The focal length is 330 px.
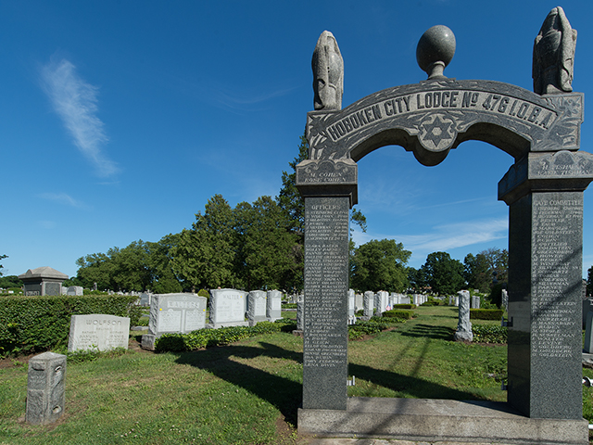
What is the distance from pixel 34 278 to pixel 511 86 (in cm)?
2024

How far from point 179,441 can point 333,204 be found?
12.4ft

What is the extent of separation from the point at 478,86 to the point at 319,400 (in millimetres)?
5085

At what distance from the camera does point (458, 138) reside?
5004 millimetres

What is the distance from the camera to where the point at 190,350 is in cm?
1006

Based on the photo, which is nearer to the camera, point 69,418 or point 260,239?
point 69,418

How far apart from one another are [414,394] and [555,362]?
2.31 m

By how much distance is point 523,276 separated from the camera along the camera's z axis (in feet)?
15.8

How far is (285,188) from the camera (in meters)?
32.9

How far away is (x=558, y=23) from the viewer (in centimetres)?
473

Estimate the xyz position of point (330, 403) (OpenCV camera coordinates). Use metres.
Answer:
(0.47, 2.54, 4.59)

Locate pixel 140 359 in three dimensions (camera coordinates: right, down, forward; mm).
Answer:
(-4128, 3614, 8672)

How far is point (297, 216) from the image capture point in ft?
107

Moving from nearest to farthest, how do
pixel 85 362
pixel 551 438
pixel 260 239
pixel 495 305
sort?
pixel 551 438
pixel 85 362
pixel 495 305
pixel 260 239

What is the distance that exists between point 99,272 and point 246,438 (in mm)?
69686

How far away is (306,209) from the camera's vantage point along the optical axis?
16.4 feet

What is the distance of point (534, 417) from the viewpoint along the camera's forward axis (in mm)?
4344

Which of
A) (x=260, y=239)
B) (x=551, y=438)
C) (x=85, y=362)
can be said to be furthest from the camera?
(x=260, y=239)

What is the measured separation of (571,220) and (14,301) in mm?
12595

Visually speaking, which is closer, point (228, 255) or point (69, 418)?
point (69, 418)

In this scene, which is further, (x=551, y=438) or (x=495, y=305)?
(x=495, y=305)

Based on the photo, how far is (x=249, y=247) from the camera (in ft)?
101

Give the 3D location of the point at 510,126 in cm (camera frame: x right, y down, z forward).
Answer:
(308, -138, 470)
